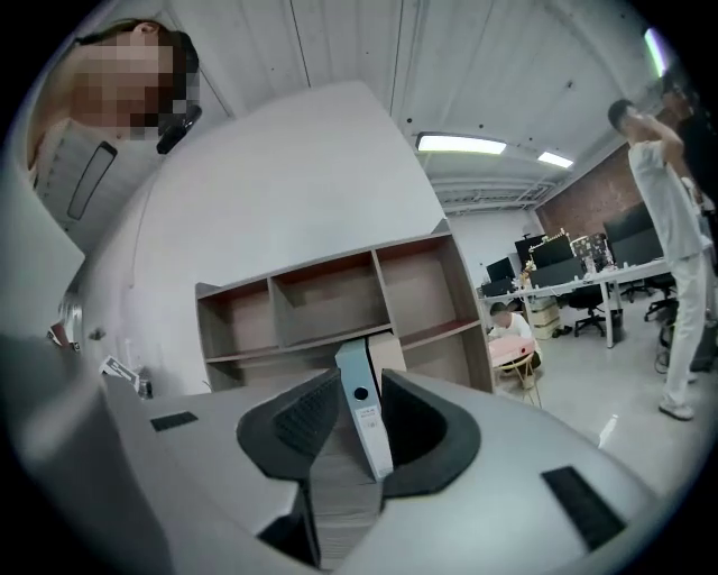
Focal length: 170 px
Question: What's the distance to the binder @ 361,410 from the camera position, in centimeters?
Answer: About 28 centimeters.

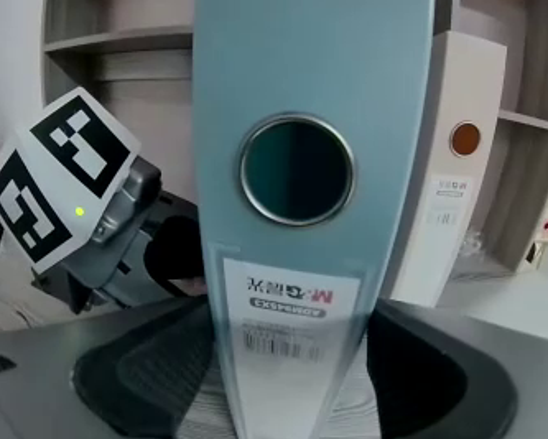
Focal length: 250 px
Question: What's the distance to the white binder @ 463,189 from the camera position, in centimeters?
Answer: About 18 centimeters.

